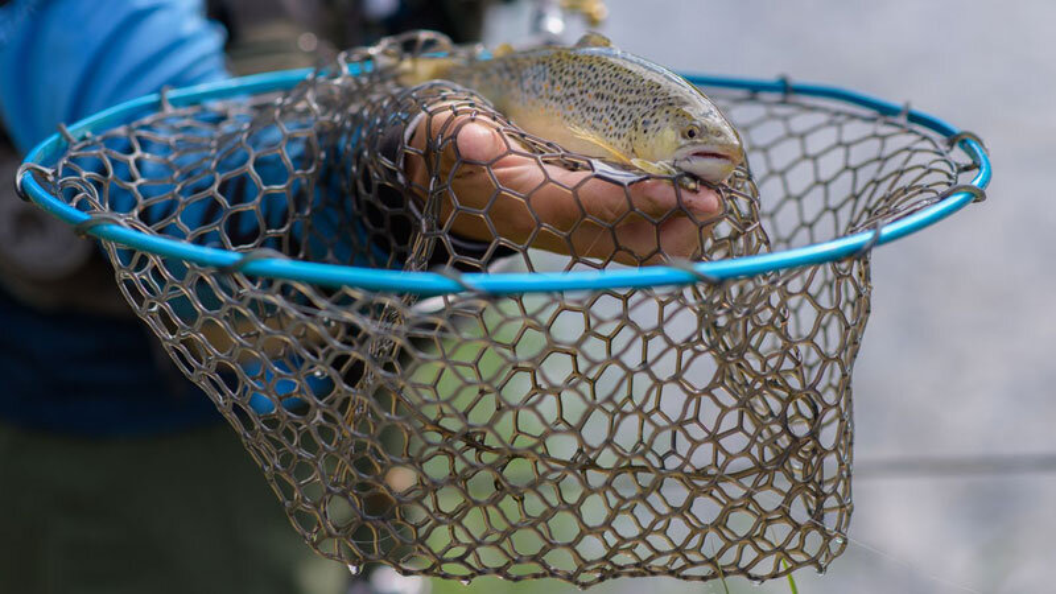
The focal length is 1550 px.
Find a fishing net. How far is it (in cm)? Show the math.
Location: (510, 370)
Edges: (54, 192), (846, 390)
Size in pixels = √((846 − 54)² + (390 − 192)²) = 816 px
Actual size ≈ 42.4 cm
Depth = focal length × actual size ÷ size in pixels = 1550 × 42.4 ÷ 816 = 80.5 cm
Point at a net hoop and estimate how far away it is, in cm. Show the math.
Location: (491, 280)
Edges: (23, 194), (973, 201)
Size in pixels = √((973 − 23)² + (201 − 194)²) = 950 px
Actual size ≈ 41.7 cm
Depth = focal length × actual size ÷ size in pixels = 1550 × 41.7 ÷ 950 = 68.0 cm
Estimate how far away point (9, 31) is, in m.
1.022
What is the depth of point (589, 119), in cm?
74.8
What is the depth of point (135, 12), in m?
1.023
